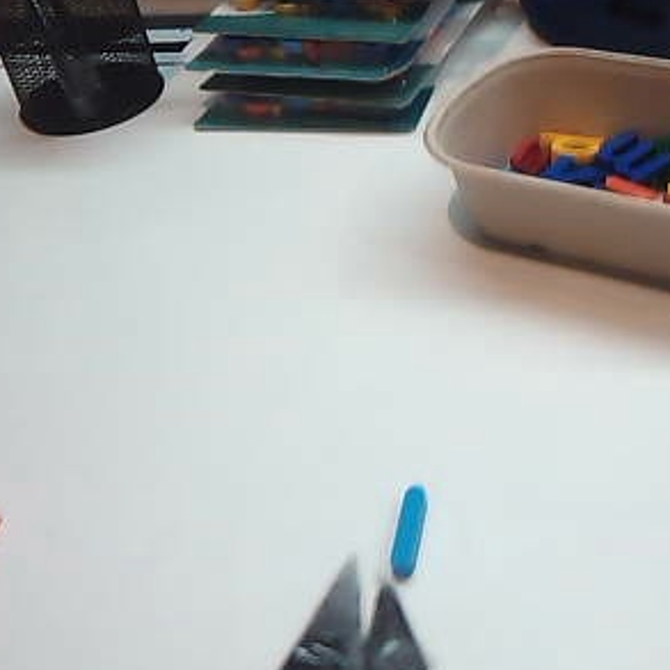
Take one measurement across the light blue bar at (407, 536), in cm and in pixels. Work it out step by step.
True span ≈ 3.2 cm
Opposite edges: (397, 582), (419, 486)
Span in pixels = √((419 - 397)² + (582 - 486)²) = 98 px
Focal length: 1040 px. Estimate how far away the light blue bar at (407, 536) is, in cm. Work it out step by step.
Depth = focal length × true span / span in pixels = 1040 × 3.2 / 98 = 34.0 cm
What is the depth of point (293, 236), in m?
0.486
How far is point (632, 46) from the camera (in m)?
0.573
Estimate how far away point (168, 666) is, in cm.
30.9
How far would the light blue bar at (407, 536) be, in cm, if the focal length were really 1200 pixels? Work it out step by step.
Depth = focal length × true span / span in pixels = 1200 × 3.2 / 98 = 39.2 cm
